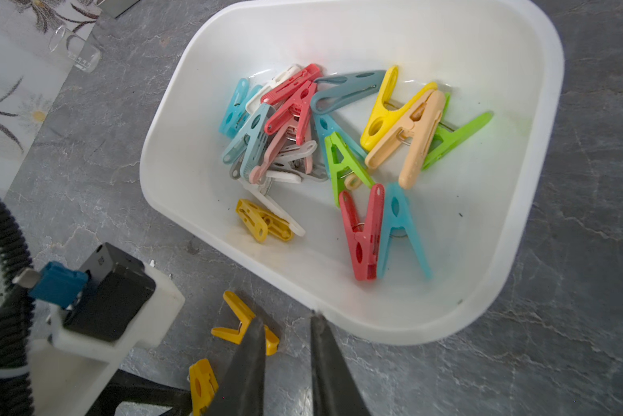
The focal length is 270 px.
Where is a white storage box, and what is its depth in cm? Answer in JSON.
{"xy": [542, 49], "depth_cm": 11.1}
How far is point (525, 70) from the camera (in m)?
0.127
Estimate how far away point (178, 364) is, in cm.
23.0
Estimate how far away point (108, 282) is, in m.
0.116
